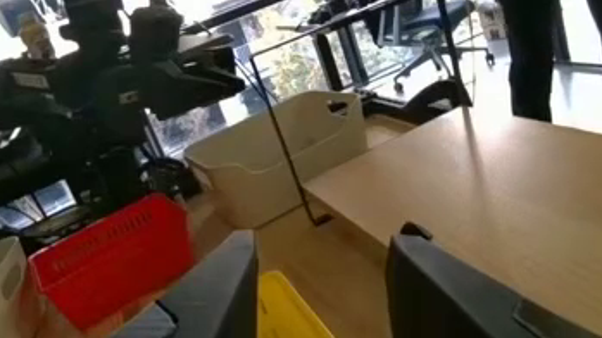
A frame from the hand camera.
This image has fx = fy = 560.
- What length does the red basket at (118, 261) have? In m, please.
- Taking its longest dimension, the red basket at (118, 261) measures about 0.141 m.
